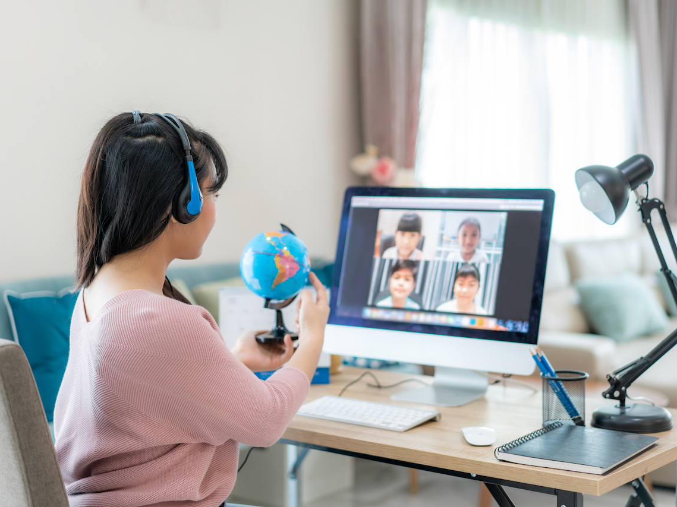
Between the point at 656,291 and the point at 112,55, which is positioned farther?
the point at 656,291

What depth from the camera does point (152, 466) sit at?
0.98 m

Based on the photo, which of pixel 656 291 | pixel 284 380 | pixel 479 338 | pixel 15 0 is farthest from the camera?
pixel 656 291

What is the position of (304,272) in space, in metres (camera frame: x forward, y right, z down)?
(1.32, -0.06, 0.04)

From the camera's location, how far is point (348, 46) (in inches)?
140

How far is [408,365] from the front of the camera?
112 inches

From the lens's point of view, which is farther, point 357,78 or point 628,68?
point 628,68

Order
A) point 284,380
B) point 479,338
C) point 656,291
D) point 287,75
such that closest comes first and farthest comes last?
point 284,380 < point 479,338 < point 287,75 < point 656,291

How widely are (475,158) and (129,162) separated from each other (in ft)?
10.2

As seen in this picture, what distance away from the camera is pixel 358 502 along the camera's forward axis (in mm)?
2544

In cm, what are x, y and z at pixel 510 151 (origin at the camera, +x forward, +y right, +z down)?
(402, 101, -60)

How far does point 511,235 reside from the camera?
1466mm

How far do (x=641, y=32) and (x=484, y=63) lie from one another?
6.00 feet

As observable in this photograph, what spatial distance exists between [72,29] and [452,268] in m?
1.65

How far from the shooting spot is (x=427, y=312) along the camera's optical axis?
1.53 metres

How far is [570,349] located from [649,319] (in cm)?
93

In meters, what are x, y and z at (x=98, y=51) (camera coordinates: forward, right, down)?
(2.47, -0.85, -0.72)

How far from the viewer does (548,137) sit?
414 centimetres

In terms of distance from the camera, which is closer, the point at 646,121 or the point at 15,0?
the point at 15,0

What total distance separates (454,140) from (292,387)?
2983mm

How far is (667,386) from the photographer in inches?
103

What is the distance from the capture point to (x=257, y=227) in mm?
3111

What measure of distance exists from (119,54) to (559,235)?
9.71ft
